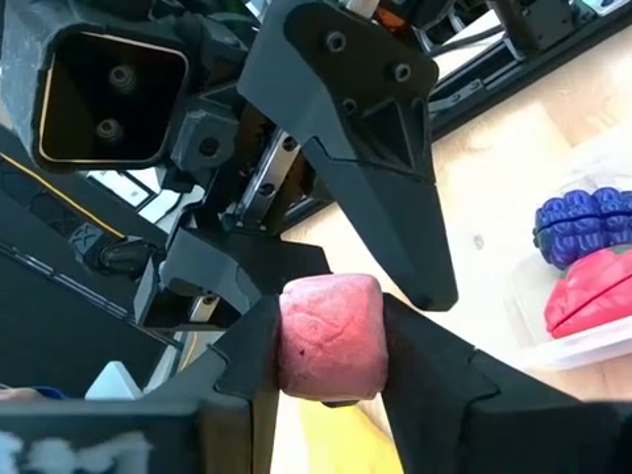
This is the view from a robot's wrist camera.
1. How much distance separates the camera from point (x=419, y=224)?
About 10.0 cm.
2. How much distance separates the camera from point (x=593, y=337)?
About 20.9 cm.
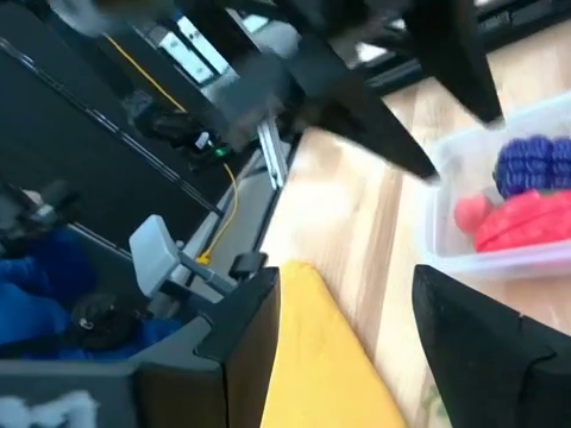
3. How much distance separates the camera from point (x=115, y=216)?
About 220.3 cm.
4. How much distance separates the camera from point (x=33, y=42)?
About 194.6 cm.
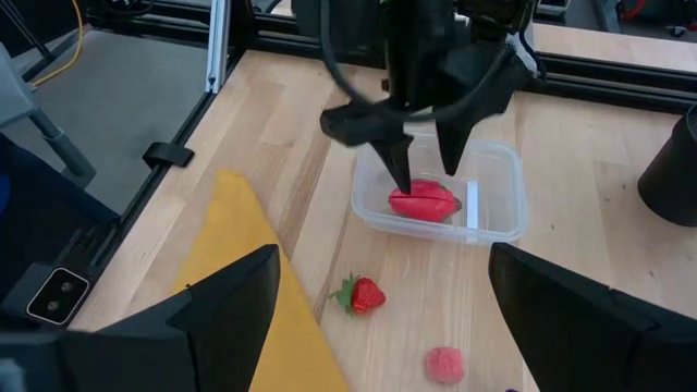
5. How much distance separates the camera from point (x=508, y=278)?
About 9.4 cm.
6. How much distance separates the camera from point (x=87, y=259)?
About 35.1 cm.
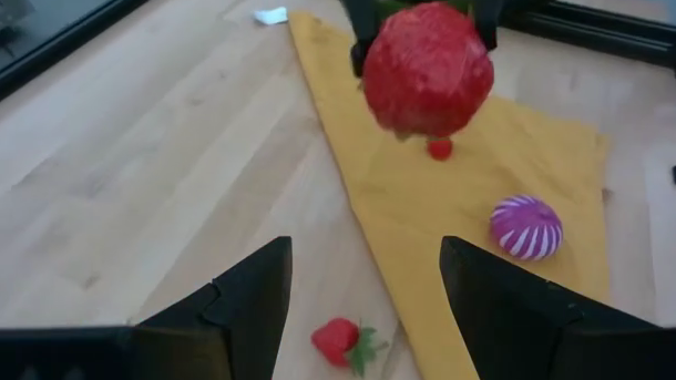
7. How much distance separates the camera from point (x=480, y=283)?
About 8.3 cm.
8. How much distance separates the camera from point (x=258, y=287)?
About 7.3 cm.
